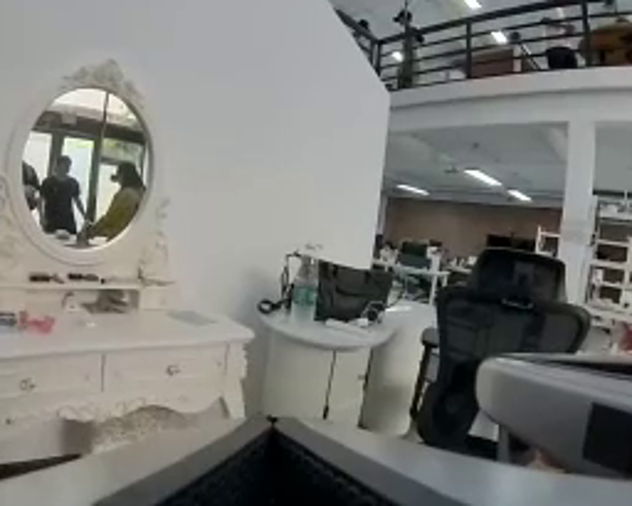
**Please report the distance between the lens and the table at (77,371). (Unit: m) Number only.**
0.82

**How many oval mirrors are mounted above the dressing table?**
There is one oval mirror above the dressing table.

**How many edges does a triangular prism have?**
A triangular prism has nine edges.

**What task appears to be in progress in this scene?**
No specific task is evident.

**Depth ordering question: the surface at (401,334) in front of the surface at (104,90) relative to the camera?**
No.

**Tell me the distance from the viewpoint to the surface at (183,282). (Unit: m) Number only.**
1.43

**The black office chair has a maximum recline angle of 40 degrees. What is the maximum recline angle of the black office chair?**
40 degrees.

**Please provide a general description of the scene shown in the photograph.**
The photograph shows a bright indoor space with white walls, an ornate white dressing table and a rounded white cabinet holding several items. A black mesh office chair stands to the right, with an office area and shelving behind it. An upper level with a dark railing is visible above, and part of a grey device appears in the foreground.

